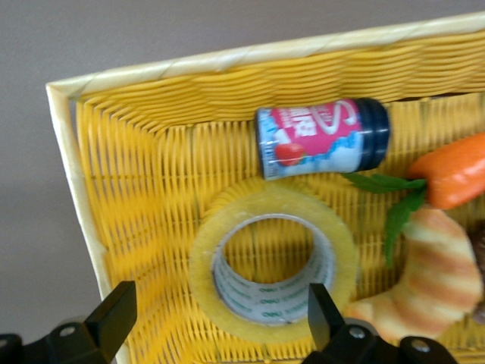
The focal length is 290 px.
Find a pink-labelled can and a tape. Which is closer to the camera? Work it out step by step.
Pink-labelled can: pixel (341, 136), depth ≈ 17.3 cm
Tape: pixel (260, 312), depth ≈ 21.2 cm
Depths: 17.3 < 21.2
Answer: pink-labelled can
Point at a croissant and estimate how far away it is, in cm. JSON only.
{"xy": [438, 288], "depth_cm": 21.1}
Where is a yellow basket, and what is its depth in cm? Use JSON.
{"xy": [159, 138], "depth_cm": 22.0}
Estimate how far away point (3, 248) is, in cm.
24.8
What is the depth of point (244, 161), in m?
0.225
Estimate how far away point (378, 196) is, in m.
0.231
